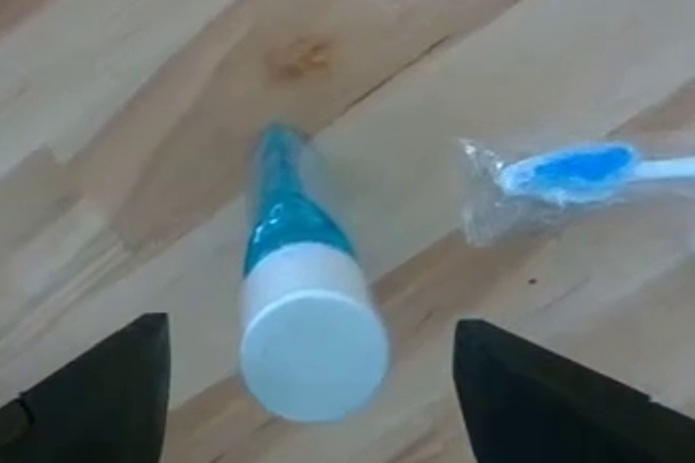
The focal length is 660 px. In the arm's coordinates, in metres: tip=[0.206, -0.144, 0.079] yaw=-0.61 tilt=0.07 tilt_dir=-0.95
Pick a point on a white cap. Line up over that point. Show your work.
White cap: at (313, 346)
Going straight down, the gripper lands at: (313, 344)
Gap right in the picture ≈ -0.002 m
Gap up in the picture ≈ 0.006 m
Picture right, in the arm's axes = (cos(yaw), sin(yaw)) = (cos(-0.61), sin(-0.61)) = (0.820, -0.573)
Picture up, in the arm's axes = (-sin(yaw), cos(yaw)) = (0.573, 0.820)
Move = gap right × picture right + gap up × picture up = -0.002 × (0.820, -0.573) + 0.006 × (0.573, 0.820) = (0.002, 0.006) m
New position = tip + move = (0.206, -0.144) + (0.002, 0.006) = (0.208, -0.138) m
Length of the move = √(0.002² + 0.006²) = 0.006 m
Already lined up (within 0.02 m)? 0.006 < 0.02, so yes
